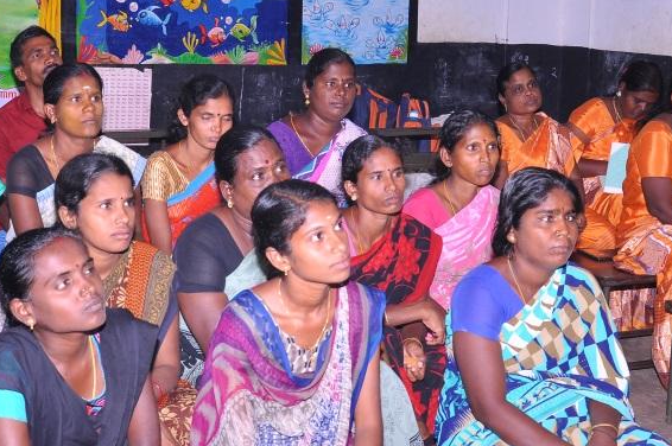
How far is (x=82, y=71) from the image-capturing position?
4.35 metres

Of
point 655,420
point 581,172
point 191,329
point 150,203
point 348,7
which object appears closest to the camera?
point 191,329

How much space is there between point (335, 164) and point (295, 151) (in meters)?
0.33

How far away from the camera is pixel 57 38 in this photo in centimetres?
739

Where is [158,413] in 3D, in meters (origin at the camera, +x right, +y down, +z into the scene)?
(-0.51, 0.55, 3.01)

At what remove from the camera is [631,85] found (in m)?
6.65

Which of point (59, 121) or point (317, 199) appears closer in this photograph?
point (317, 199)

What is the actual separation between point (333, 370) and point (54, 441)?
0.74 meters

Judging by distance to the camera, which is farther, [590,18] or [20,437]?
[590,18]

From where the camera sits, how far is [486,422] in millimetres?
3147

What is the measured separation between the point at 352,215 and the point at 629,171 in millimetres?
2617

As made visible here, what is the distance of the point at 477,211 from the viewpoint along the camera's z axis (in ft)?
14.2

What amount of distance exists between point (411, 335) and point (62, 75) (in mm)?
1844

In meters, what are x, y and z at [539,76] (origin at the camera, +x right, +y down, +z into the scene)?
(1.89, -1.37, 9.72)

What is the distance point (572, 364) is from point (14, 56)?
3.50 metres

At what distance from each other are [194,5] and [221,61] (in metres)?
0.49

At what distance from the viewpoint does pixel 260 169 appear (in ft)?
12.2

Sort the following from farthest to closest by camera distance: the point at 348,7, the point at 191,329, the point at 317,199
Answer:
1. the point at 348,7
2. the point at 191,329
3. the point at 317,199

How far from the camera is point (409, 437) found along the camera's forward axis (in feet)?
11.7

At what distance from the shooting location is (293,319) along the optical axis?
9.17ft

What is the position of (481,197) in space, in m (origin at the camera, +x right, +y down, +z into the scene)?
(0.60, -0.11, 4.35)

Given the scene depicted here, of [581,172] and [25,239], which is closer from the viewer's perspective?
[25,239]

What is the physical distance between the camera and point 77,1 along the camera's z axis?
742 centimetres
